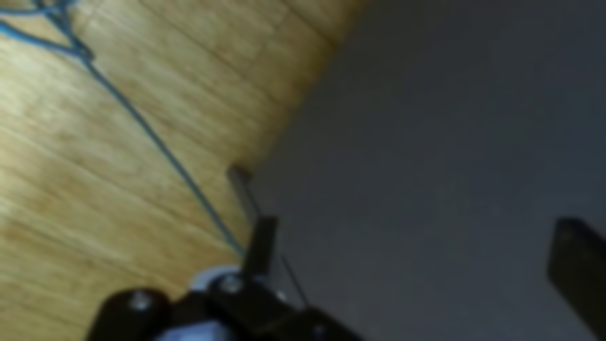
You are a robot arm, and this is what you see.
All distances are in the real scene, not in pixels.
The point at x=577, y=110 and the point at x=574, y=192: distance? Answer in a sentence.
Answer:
The real-world distance between the point at x=577, y=110 and the point at x=574, y=192 is approximately 2.9 inches.
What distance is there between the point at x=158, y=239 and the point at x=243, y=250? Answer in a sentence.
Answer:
Taking depth into account, the point at x=158, y=239 and the point at x=243, y=250 are 6.2 inches apart.
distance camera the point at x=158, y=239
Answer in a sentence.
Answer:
The range from the camera to the point at x=158, y=239 is 36.8 inches.
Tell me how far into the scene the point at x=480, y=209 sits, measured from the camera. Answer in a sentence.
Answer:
The point at x=480, y=209 appears at a camera distance of 16.5 inches.
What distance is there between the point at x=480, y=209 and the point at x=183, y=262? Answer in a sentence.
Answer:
The real-world distance between the point at x=480, y=209 and the point at x=183, y=262 is approximately 26.7 inches.
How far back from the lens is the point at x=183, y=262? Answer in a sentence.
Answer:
The camera is separated from the point at x=183, y=262 by 38.0 inches.
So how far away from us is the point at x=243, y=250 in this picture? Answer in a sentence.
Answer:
The z-distance from the camera to the point at x=243, y=250 is 38.2 inches.
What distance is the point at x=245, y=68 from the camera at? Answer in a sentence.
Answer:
Seen from the camera, the point at x=245, y=68 lies at a depth of 34.2 inches.
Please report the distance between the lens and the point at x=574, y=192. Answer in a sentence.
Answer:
The distance between the lens and the point at x=574, y=192 is 14.1 inches.
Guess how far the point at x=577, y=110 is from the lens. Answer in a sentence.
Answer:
The distance between the lens and the point at x=577, y=110 is 15.4 inches.
